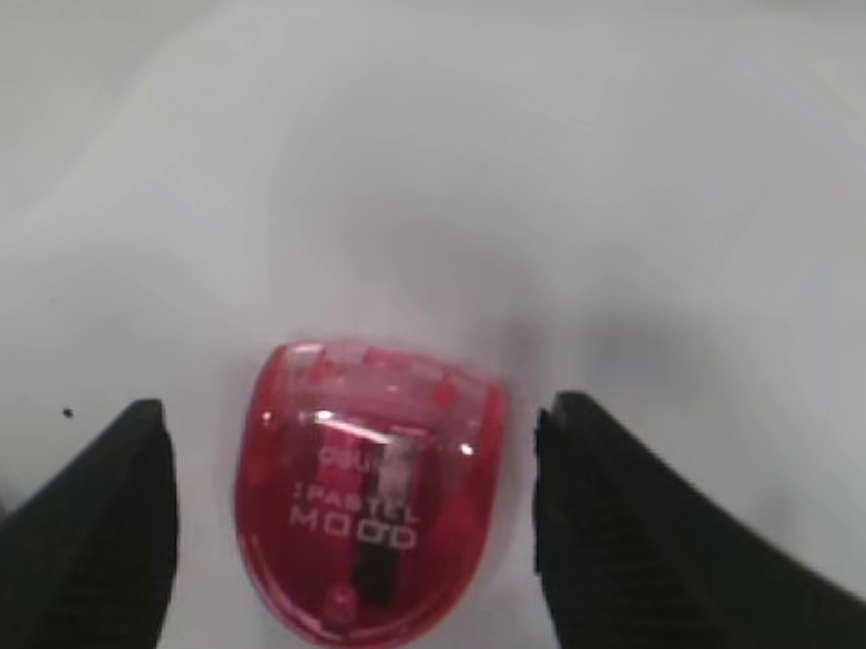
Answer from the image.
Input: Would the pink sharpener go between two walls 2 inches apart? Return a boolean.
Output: true
